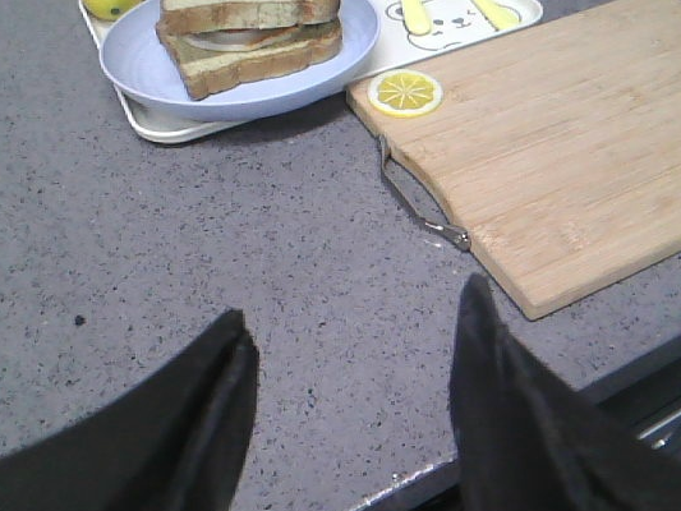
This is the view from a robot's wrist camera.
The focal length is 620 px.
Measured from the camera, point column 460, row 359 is 12.3 cm away.
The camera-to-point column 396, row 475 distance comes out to 30.3 cm.
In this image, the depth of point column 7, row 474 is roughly 6.9 cm.
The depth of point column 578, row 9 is 58.1 cm.
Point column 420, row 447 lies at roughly 31.1 cm from the camera.
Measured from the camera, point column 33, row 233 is 41.6 cm away.
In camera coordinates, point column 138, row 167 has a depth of 45.5 cm.
